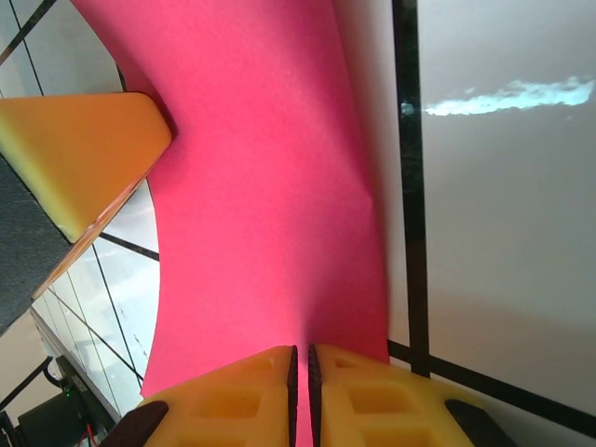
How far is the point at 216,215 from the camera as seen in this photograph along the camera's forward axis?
0.102m

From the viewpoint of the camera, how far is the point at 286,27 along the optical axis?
64 mm

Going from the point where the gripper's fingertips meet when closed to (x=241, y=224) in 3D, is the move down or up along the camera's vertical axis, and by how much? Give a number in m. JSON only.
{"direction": "up", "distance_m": 0.035}

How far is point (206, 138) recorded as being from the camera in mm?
92

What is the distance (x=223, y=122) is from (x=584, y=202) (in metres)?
0.070

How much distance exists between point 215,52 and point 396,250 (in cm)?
5.6

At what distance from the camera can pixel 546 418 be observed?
5.7 centimetres

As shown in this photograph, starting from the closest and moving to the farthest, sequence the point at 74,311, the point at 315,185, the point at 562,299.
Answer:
1. the point at 562,299
2. the point at 315,185
3. the point at 74,311

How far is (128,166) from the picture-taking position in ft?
0.310

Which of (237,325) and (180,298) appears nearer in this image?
(237,325)

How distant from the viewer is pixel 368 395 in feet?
0.231

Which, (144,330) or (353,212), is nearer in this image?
(353,212)

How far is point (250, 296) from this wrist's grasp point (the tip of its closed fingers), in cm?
2.4

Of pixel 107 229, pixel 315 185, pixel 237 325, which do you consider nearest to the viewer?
pixel 315 185

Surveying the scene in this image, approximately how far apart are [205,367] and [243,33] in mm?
118

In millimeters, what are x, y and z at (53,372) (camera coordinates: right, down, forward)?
(-334, 199, 498)

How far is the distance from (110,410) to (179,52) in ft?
1.331

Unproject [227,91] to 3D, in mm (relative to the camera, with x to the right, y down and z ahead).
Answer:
(-15, -30, 81)

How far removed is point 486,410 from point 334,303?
33 millimetres

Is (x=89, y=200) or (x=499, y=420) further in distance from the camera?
(x=89, y=200)

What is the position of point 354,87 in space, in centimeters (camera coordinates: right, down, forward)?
(0.9, -2.3, 6.1)

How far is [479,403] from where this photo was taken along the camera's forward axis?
0.064 m

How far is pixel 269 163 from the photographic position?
7.9 cm

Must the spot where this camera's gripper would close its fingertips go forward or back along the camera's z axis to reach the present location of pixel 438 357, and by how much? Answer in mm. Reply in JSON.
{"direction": "back", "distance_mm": 26}

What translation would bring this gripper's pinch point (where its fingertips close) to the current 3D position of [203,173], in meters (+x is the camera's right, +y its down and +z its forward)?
(-0.027, -0.049, 0.006)

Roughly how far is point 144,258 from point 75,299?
19.8cm

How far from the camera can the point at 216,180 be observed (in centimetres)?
9.6
